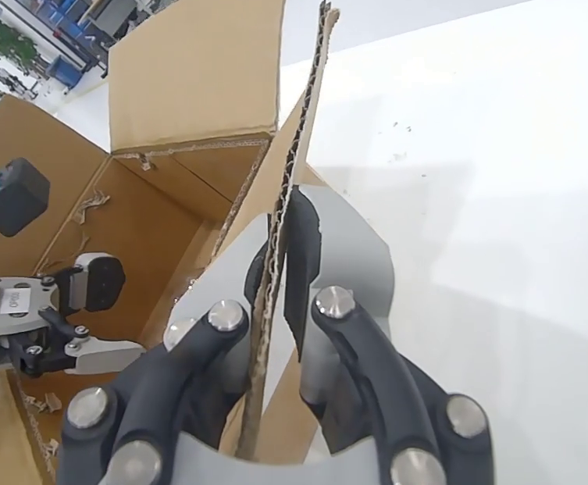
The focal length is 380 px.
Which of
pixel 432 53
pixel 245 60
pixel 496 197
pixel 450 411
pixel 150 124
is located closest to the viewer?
pixel 450 411

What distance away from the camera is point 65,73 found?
17.427 ft

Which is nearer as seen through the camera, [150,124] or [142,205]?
[150,124]

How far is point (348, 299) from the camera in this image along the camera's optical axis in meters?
0.09

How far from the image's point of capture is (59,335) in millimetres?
270

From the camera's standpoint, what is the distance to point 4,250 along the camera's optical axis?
38.9cm

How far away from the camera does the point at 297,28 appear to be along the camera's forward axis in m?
2.06

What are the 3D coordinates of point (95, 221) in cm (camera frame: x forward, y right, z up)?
(44.1, -24.0, 2.4)

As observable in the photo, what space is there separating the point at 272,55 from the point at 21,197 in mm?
189

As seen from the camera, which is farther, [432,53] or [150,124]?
[432,53]

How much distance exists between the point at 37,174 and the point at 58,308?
0.413 feet

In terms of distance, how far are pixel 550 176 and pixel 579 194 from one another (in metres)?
0.03

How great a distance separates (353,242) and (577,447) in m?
0.20

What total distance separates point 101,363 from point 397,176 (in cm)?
29.6

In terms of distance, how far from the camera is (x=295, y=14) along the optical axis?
2164 millimetres

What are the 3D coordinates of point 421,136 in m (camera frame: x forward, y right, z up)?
(0.364, 0.123, 0.103)

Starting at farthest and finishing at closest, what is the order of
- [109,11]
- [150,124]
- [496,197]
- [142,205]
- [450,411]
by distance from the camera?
1. [109,11]
2. [142,205]
3. [150,124]
4. [496,197]
5. [450,411]

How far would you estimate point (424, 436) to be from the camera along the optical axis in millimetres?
65

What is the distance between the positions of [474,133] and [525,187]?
7.5cm

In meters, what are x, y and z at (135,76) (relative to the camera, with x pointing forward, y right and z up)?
(0.356, -0.159, 0.163)

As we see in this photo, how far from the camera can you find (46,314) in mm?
271

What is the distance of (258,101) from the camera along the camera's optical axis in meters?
0.22

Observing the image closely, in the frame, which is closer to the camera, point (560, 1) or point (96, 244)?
point (560, 1)
